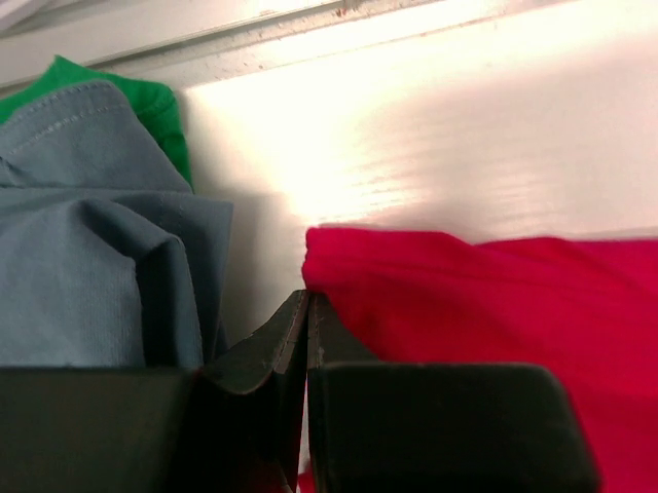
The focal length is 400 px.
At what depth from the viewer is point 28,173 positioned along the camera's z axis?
11.8cm

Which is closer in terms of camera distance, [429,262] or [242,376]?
[242,376]

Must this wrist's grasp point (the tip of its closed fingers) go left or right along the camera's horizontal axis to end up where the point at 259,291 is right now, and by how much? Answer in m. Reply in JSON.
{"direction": "left", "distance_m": 0.020}

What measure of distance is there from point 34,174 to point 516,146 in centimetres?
14.9

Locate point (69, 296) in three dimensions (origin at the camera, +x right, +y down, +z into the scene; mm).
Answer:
(-59, 10, 92)

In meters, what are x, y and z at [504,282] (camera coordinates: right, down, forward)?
(0.056, 0.009, 0.125)

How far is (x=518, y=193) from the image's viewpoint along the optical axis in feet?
0.43

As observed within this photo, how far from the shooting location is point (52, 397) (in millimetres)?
33

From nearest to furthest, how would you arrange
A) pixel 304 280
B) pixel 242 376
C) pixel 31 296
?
pixel 242 376 → pixel 31 296 → pixel 304 280

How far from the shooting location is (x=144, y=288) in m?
0.11

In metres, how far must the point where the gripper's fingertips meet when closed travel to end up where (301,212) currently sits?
0.03

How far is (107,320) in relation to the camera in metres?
0.09

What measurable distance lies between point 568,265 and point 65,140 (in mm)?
155

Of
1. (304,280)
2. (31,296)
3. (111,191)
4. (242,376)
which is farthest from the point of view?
(304,280)

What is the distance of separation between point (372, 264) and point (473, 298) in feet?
0.11

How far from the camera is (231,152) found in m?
0.15

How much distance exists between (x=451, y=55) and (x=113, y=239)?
117 mm

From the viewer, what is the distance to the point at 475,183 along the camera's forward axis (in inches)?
5.26

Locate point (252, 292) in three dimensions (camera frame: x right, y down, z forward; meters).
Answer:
(-0.029, 0.016, 0.160)

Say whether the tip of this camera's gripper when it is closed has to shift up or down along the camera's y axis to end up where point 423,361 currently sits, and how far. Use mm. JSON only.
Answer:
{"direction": "down", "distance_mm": 18}

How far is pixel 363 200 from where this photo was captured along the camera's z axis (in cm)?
14.4

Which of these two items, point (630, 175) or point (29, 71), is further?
point (29, 71)

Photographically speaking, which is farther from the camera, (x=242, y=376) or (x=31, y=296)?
(x=31, y=296)

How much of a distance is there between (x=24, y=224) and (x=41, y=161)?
27mm

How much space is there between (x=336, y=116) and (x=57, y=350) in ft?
0.36

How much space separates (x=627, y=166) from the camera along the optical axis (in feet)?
0.40

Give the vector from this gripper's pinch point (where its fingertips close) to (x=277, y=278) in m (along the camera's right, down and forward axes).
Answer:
(-0.013, -0.007, 0.007)
